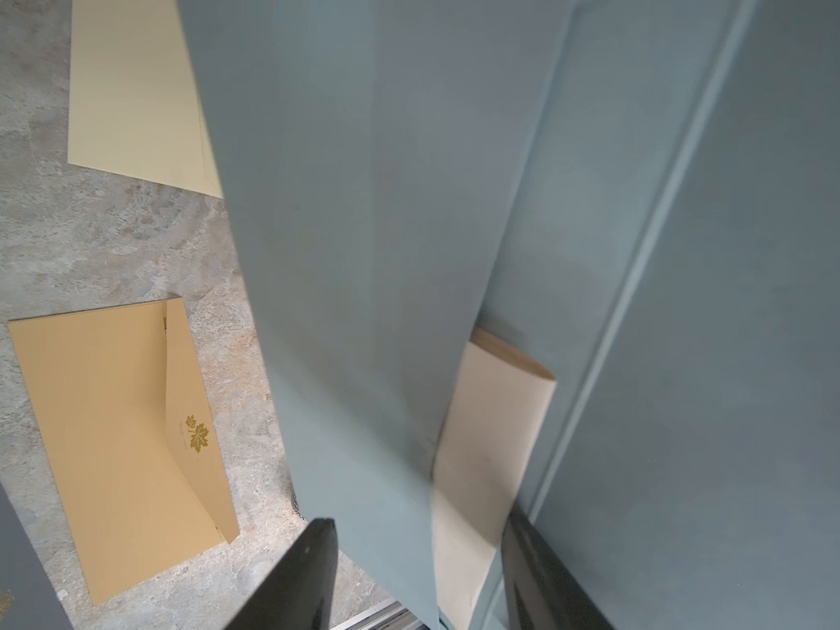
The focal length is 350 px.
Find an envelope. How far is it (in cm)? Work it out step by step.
Position in the image: (108, 364)
Endpoints: (94, 310), (170, 566)
Apparent span = √((170 - 94)² + (566 - 310)²) = 267 px
Physical span ≈ 21.6 cm
Distance = focal length · physical span / apparent span = 350 · 21.6 / 267 = 28.3 cm
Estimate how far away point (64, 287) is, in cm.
27.0
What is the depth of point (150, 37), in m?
0.299
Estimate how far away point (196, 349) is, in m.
0.321
